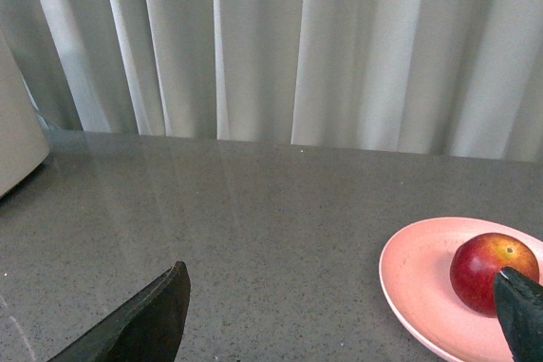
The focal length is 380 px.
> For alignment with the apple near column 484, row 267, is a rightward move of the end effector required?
yes
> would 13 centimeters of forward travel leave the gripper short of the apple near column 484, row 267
yes
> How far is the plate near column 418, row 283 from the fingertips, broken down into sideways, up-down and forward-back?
right 11.9 centimeters, then down 22.2 centimeters, then forward 23.8 centimeters
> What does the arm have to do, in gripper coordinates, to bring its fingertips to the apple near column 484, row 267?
right 16.2 centimeters, then down 16.4 centimeters, then forward 19.7 centimeters
